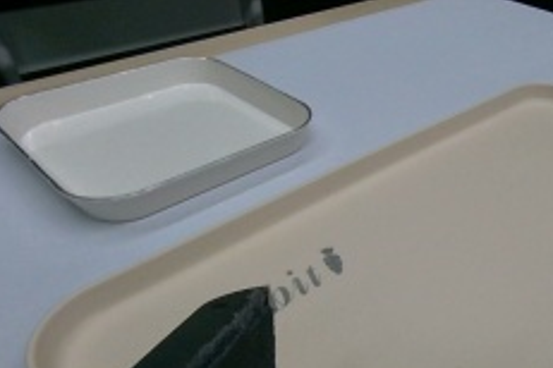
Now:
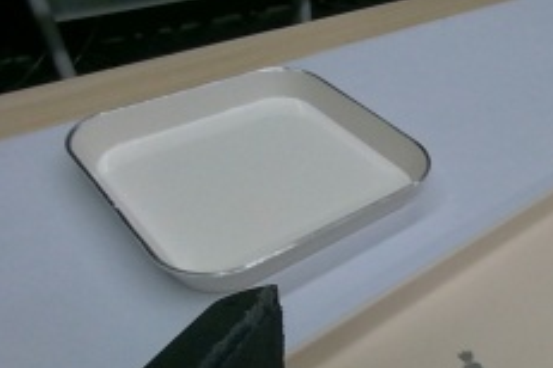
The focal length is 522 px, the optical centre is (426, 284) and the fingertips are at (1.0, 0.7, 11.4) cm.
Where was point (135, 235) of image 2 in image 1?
[43, 175]
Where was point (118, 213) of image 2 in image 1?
[33, 163]
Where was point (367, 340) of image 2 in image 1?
[242, 243]
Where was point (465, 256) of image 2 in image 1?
[332, 179]
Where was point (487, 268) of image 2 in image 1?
[354, 190]
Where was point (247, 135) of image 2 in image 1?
[159, 111]
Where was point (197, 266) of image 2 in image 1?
[97, 194]
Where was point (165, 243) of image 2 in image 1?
[70, 180]
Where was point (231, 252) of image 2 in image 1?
[132, 189]
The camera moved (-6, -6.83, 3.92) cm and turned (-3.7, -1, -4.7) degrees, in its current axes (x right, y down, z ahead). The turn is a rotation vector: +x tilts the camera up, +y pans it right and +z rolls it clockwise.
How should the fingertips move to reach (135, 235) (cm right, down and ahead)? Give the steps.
Match in image 1: (43, 175)
Lens distortion: small
Corrected for the turn = (43, 175) rotated by (3.7, 1, 4.7) degrees = (62, 110)
Parallax in y = 110 - 235 = -125 px
Pixels from centre = 110 - 284 = -174 px
Depth = (focal length * move down - pixels from centre * move ahead) / parallax = (522 * (-6.83) - (-174) * 3.92) / (-125) = (-3565.26 - (-682.08)) / (-125) = -2883.18 / (-125) = 23.1 cm
Right of the camera = (x - centre x) * depth / focal length = (135 - 426) * 23.1 / 522 = -12.9 cm
Down from the camera = (y - centre y) * depth / focal length = (235 - 284) * 23.1 / 522 = -2.2 cm
From the fingertips = (right, down, depth) - fingertips = (-12.9, -2.2, 23.1) - (1.0, 0.7, 11.4) = (-13.9, -2.9, 11.7) cm
Between the fingers? no
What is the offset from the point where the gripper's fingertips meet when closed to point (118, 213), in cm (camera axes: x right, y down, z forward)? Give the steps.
Match in image 1: (33, 163)
Lens distortion: small
Corrected for the turn = (33, 163) rotated by (3.7, 1, 4.7) degrees = (52, 97)
Parallax in y = 97 - 213 = -116 px
Pixels from centre = 97 - 284 = -187 px
Depth = (focal length * move down - pixels from centre * move ahead) / parallax = (522 * (-6.83) - (-187) * 3.92) / (-116) = (-3565.26 - (-733.04)) / (-116) = -2832.22 / (-116) = 24.4 cm
Right of the camera ~ -14.5 cm
Down from the camera ~ -3.4 cm
From the fingertips = (right, down, depth) - fingertips = (-14.5, -3.4, 24.4) - (1.0, 0.7, 11.4) = (-15.5, -4.1, 13.0) cm
Between the fingers? no
